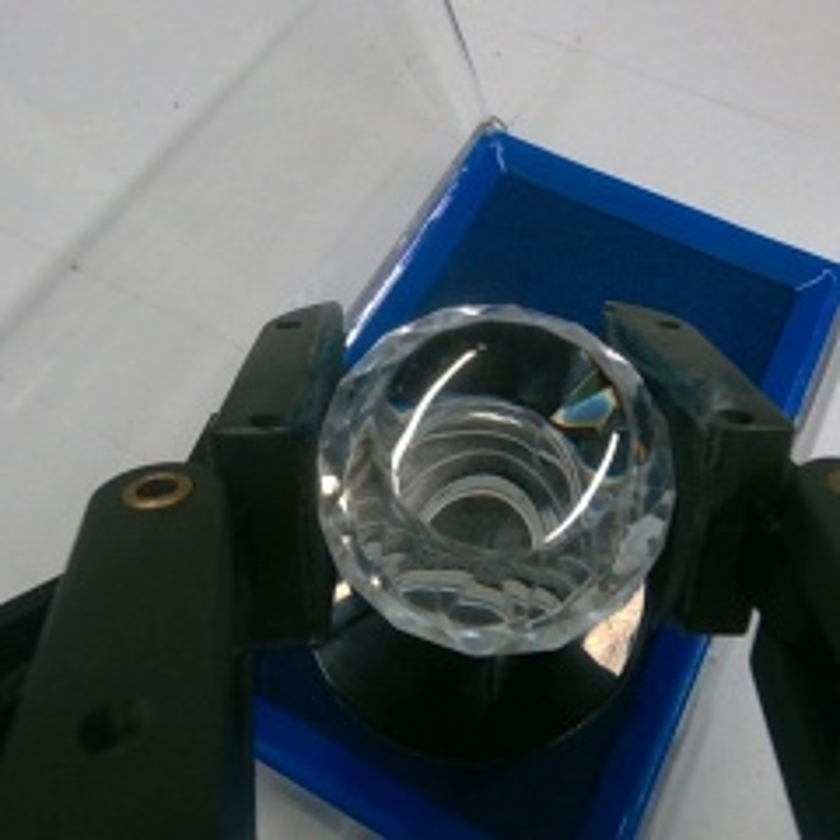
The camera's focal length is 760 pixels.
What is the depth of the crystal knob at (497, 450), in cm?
9.5
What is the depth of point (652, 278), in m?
0.154
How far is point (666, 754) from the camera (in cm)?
11.7
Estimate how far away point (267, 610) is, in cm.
8.7
